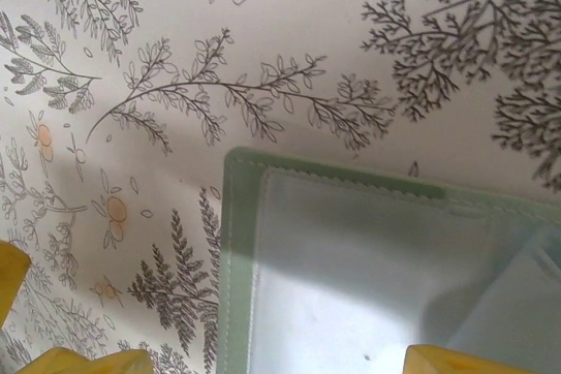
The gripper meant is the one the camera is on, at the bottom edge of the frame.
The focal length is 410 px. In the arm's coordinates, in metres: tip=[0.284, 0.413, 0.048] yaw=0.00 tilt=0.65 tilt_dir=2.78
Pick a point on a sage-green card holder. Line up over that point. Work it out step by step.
Sage-green card holder: pixel (349, 266)
Going straight down, the gripper lands at: (338, 314)
Gap right in the picture ~ 0.004 m
Gap up in the picture ~ 0.016 m
Picture right, in the arm's axes = (cos(yaw), sin(yaw)) = (cos(0.00), sin(0.00)) = (1.000, 0.000)
Picture up, in the arm's axes = (-sin(yaw), cos(yaw)) = (0.000, 1.000)
Move = gap right * picture right + gap up * picture up = 0.004 * (1.000, 0.000) + 0.016 * (0.000, 1.000) = (0.004, 0.016) m
Target = tip + move = (0.284, 0.413) + (0.004, 0.016) = (0.288, 0.429) m
Distance to move = sqrt(0.004**2 + 0.016**2) = 0.016 m
Lined up before the move (within 0.02 m)? 0.016 < 0.02, so yes
